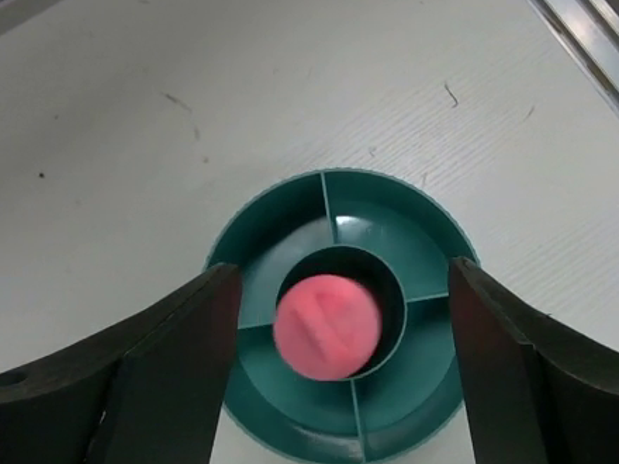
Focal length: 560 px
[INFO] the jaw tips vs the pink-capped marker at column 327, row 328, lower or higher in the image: Higher.
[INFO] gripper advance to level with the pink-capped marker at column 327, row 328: 0.8 inches.
